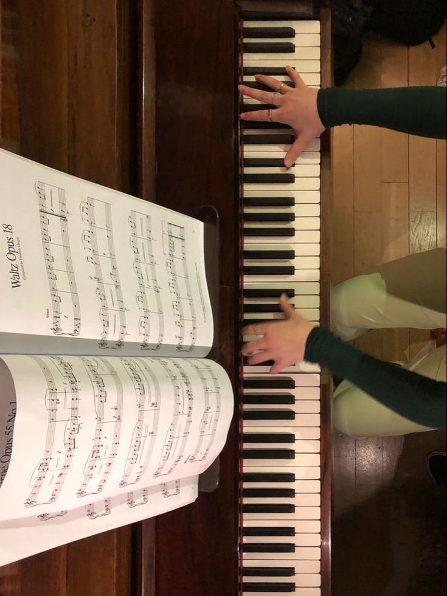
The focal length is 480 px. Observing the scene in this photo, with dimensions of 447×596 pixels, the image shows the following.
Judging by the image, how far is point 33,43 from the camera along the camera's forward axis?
815 millimetres

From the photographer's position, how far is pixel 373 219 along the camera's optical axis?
170cm

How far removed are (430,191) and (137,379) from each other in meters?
1.37

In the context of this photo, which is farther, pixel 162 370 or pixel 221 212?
pixel 221 212

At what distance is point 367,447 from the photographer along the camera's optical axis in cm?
165

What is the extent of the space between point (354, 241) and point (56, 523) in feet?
4.31

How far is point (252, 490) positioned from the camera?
43.9 inches

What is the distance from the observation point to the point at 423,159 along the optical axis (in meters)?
1.70

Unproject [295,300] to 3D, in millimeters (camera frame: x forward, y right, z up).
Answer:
(1108, 168, -6)

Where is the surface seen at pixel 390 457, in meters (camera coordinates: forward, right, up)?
(1.65, 0.58, -0.55)

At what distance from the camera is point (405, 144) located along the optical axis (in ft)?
5.57

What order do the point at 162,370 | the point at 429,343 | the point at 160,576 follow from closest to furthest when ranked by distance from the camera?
the point at 162,370 < the point at 160,576 < the point at 429,343

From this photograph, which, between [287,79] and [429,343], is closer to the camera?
[287,79]

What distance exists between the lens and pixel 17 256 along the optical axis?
0.66 metres

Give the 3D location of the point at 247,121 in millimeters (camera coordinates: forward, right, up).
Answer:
(1088, 55, 400)

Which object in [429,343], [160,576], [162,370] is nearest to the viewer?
[162,370]

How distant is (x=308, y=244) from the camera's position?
1106 mm

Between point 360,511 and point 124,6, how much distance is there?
5.23 ft

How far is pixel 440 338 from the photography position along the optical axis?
162 cm

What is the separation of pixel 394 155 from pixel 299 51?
754mm

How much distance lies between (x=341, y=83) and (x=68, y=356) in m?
1.47

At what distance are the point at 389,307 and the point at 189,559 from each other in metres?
0.74

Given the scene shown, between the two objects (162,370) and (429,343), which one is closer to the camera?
(162,370)
